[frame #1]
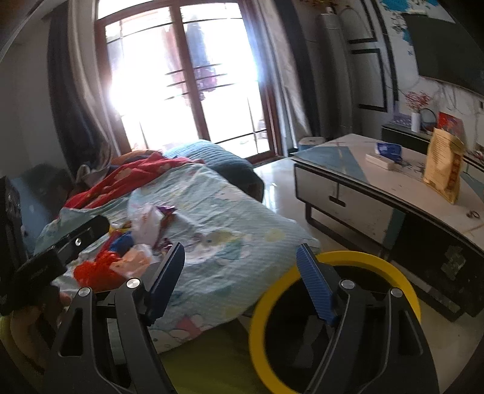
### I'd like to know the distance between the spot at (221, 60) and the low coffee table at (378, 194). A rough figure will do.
Close to 193 cm.

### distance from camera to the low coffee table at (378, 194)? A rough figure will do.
57 cm.

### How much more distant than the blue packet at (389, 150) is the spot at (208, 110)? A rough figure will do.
I'd say 106 cm.

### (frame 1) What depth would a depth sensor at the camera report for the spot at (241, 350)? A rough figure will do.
Roughly 21 cm from the viewpoint.

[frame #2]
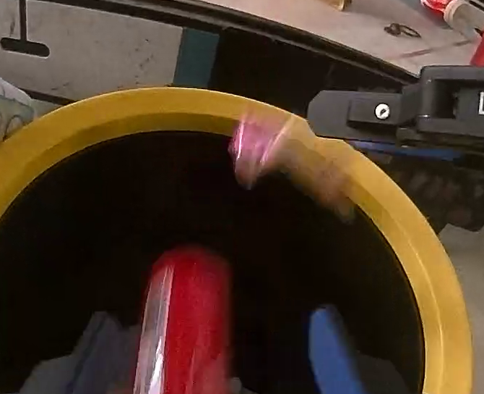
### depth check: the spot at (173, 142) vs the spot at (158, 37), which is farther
The spot at (158, 37), it's more distant.

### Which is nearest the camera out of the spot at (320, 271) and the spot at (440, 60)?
It looks like the spot at (320, 271) is nearer.

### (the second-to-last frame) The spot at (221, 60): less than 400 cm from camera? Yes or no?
Yes

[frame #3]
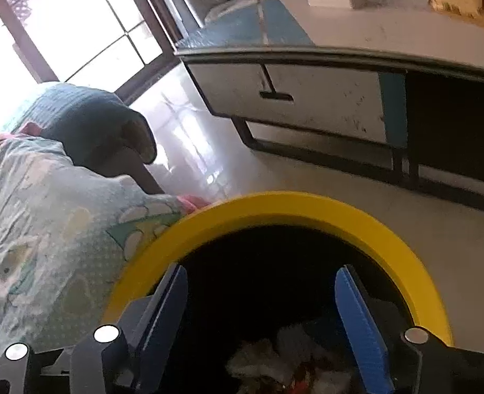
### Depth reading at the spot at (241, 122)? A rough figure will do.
Looks like 108 cm.

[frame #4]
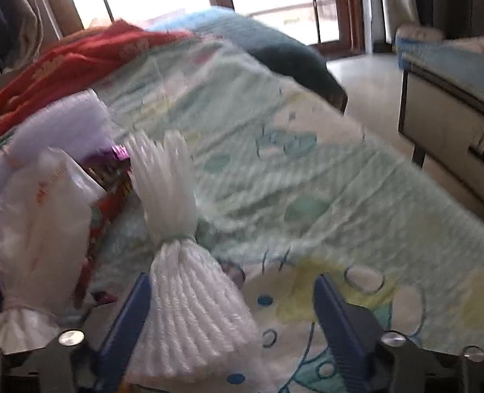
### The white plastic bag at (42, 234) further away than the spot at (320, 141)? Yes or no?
No

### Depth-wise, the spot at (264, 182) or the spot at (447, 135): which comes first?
The closer one is the spot at (264, 182).

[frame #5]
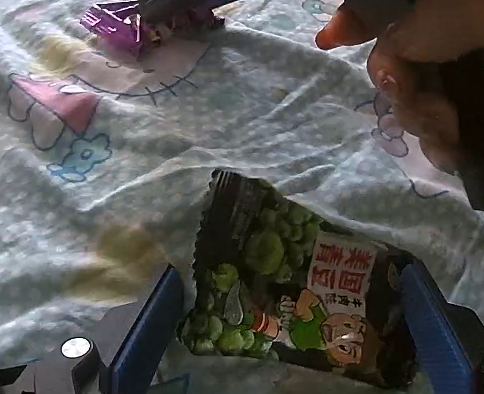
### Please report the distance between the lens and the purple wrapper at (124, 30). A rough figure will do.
Depth: 19 cm.

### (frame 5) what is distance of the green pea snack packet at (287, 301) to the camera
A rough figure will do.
It's roughly 11 cm from the lens.

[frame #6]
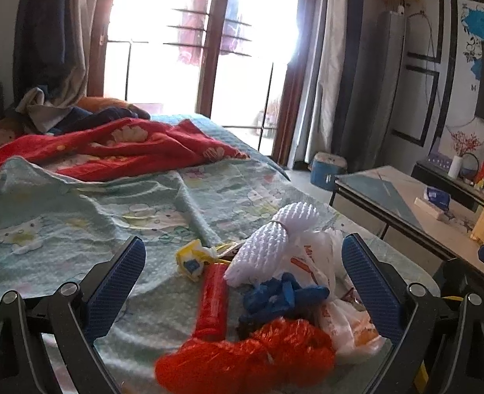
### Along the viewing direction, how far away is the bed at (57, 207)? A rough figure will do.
Looks like 32 cm.

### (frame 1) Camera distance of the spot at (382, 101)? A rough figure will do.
The camera is 150 cm from the spot at (382, 101).

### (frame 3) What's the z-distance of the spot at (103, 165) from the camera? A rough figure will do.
About 90 cm from the camera.

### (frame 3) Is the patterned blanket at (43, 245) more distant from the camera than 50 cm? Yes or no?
No

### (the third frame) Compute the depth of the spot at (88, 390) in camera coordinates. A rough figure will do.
The spot at (88, 390) sits about 5 cm away.

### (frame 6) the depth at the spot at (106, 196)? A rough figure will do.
The depth is 39 cm.

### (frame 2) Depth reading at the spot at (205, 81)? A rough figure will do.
Its depth is about 73 cm.

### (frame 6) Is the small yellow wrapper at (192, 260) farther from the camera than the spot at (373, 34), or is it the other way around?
The spot at (373, 34) lies farther out.

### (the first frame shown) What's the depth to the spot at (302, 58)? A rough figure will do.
Roughly 155 cm from the viewpoint.

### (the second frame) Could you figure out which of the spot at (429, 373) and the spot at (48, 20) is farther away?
The spot at (48, 20), I'd say.

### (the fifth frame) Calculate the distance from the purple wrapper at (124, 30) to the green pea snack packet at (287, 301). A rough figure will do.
My estimate is 16 cm.

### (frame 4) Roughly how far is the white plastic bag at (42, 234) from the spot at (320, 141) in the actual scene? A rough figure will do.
Just about 19 cm.

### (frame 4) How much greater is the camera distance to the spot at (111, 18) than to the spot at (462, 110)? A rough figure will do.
The spot at (111, 18) is farther by 74 cm.

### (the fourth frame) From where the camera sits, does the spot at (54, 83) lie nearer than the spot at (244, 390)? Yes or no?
No

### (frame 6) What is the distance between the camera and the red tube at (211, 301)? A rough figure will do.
Close to 22 cm.

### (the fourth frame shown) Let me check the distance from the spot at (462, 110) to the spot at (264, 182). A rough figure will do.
About 66 cm apart.

